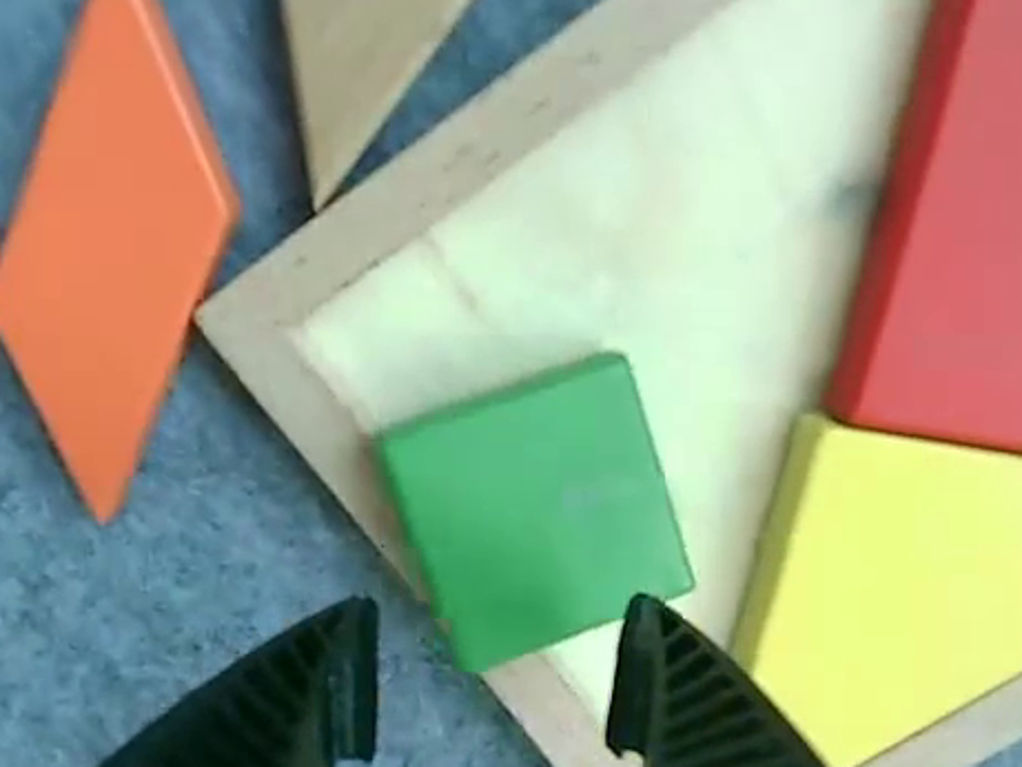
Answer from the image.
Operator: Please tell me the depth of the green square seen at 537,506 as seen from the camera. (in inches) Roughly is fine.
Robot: 5 inches.
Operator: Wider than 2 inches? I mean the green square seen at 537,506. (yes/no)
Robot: No.
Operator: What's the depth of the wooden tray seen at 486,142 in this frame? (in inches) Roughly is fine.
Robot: 5 inches.
